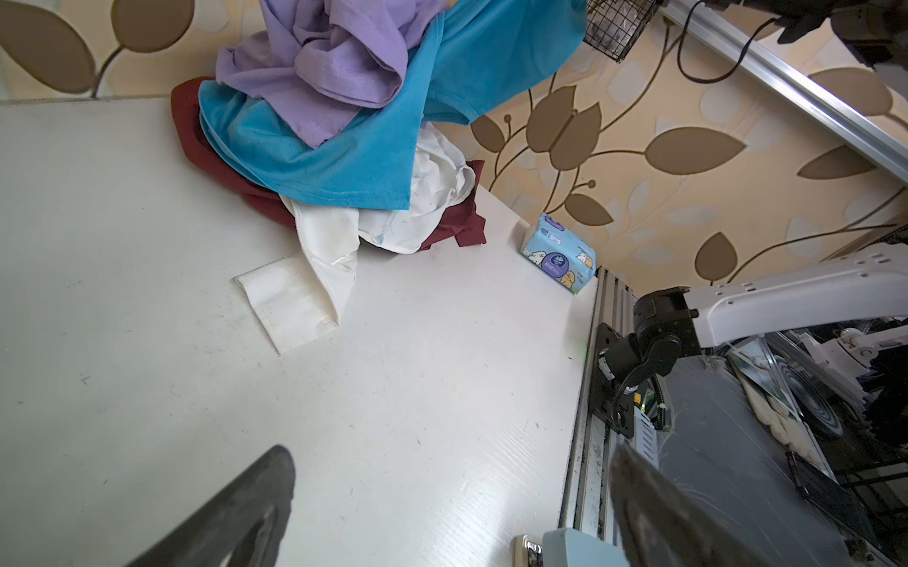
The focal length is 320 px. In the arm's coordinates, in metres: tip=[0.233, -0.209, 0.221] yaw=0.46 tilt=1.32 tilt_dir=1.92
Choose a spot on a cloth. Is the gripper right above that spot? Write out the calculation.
Cloth: at (344, 162)
Going straight down, the gripper lands: below the picture
Gap right in the picture ≈ -0.087 m
Gap up in the picture ≈ 0.303 m
Picture right, in the arm's axes = (cos(yaw), sin(yaw)) = (cos(0.46), sin(0.46)) = (0.896, 0.444)
Picture up, in the arm's axes = (-sin(yaw), cos(yaw)) = (-0.444, 0.896)
Move = gap right · picture right + gap up · picture up = -0.087 · (0.896, 0.444) + 0.303 · (-0.444, 0.896) = (-0.212, 0.233) m
Target = tip + move = (0.233, -0.209) + (-0.212, 0.233) = (0.021, 0.024) m
Distance to move = √((-0.212)² + 0.233²) = 0.315 m
Lined up (within 0.02 m)? 0.315 ≥ 0.02, so no
